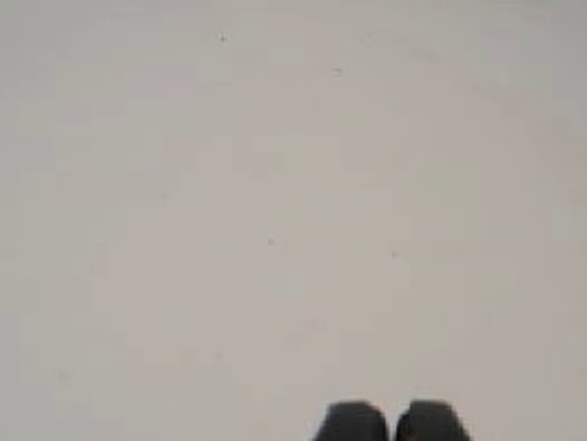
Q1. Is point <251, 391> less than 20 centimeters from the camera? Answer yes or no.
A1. No.

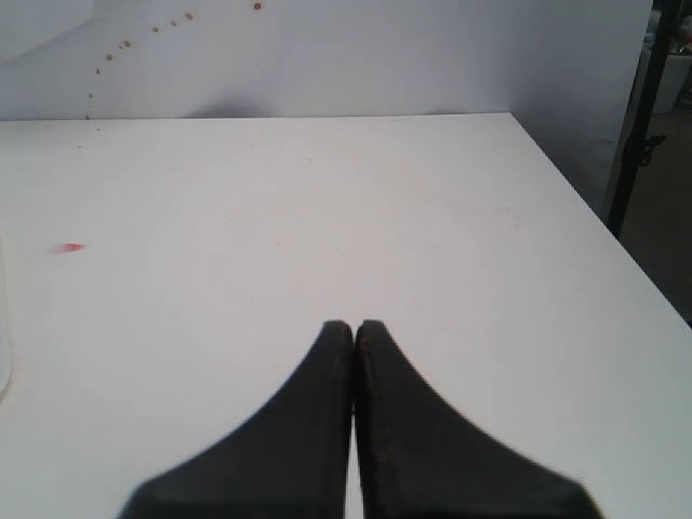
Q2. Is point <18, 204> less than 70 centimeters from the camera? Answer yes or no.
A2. Yes.

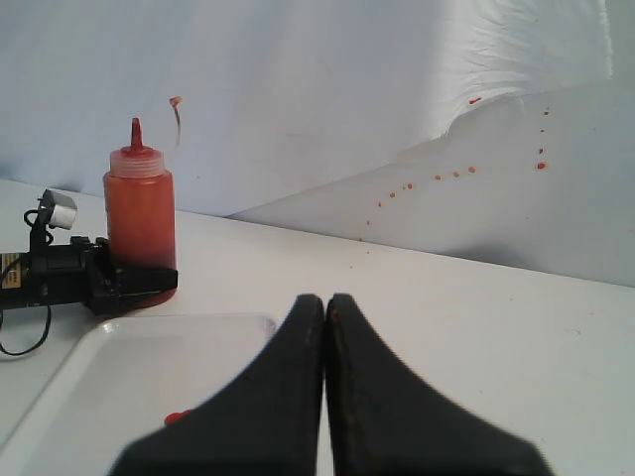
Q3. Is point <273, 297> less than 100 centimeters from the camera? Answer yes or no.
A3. Yes.

